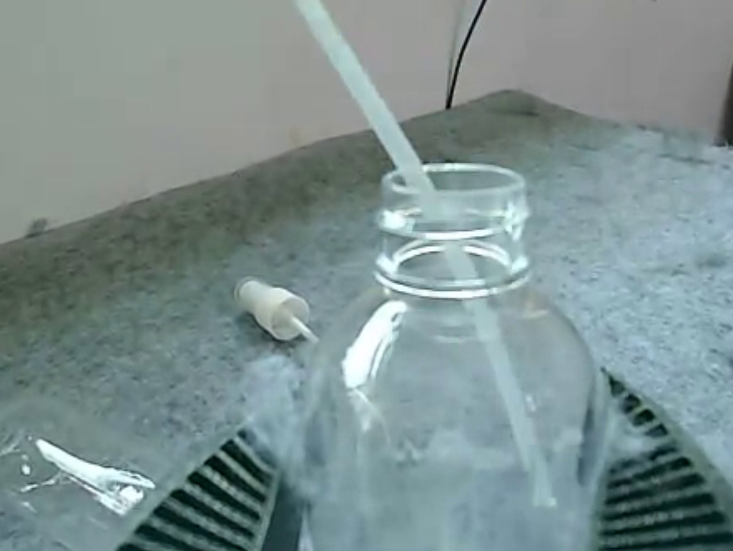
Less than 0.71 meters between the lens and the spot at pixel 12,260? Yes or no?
Yes
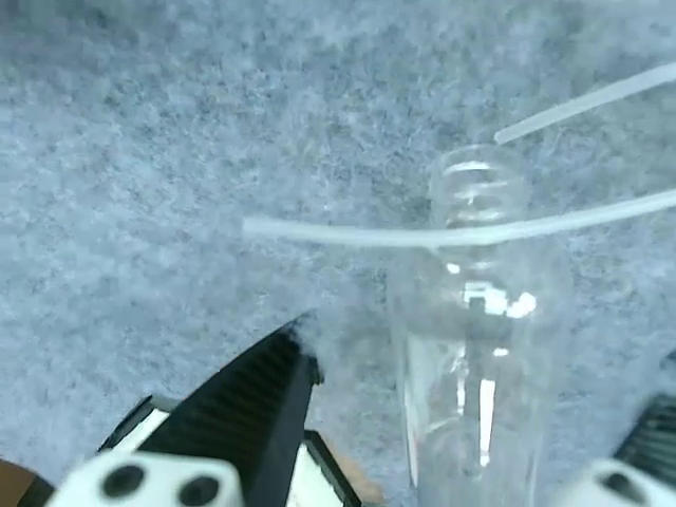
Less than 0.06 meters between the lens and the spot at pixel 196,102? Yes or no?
No
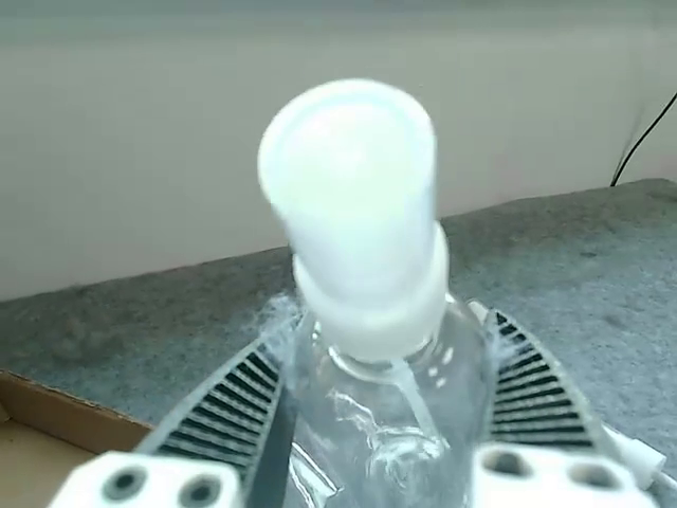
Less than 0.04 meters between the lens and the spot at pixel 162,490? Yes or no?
No
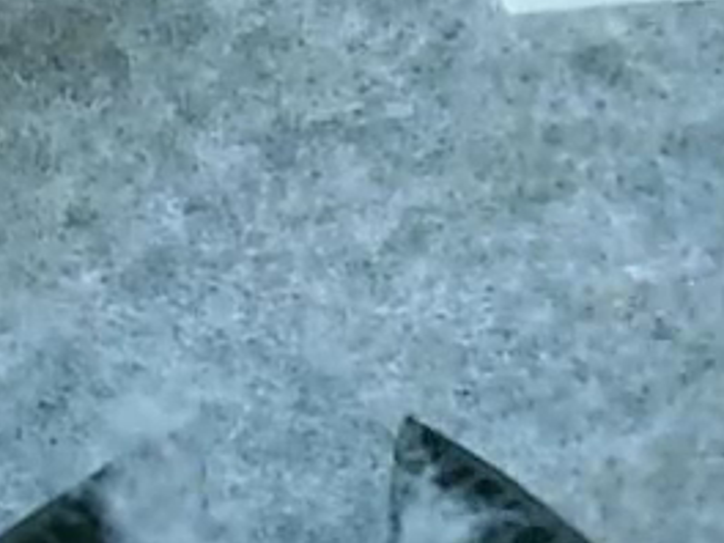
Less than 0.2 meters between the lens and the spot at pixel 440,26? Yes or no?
Yes
